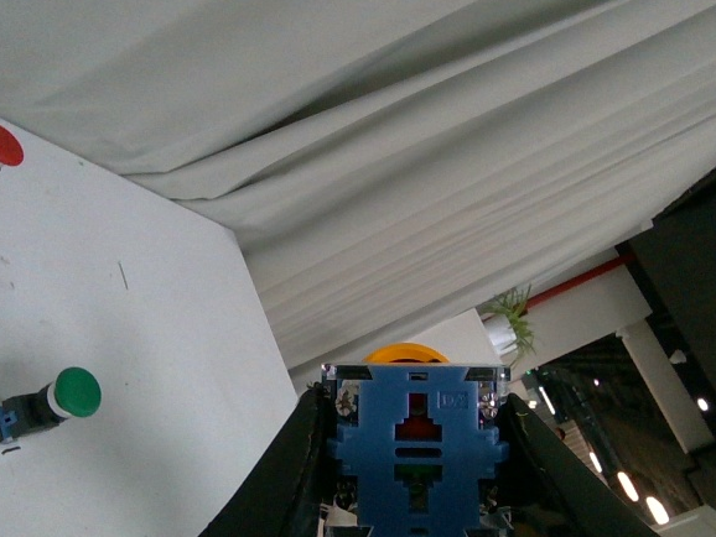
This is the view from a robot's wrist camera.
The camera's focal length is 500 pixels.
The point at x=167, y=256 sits 71cm from the camera.
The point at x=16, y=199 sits 48cm from the camera.
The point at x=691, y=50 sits 87cm from the camera.
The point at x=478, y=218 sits 126cm from the camera.
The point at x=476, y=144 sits 93cm from the camera.
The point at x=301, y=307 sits 131cm from the camera.
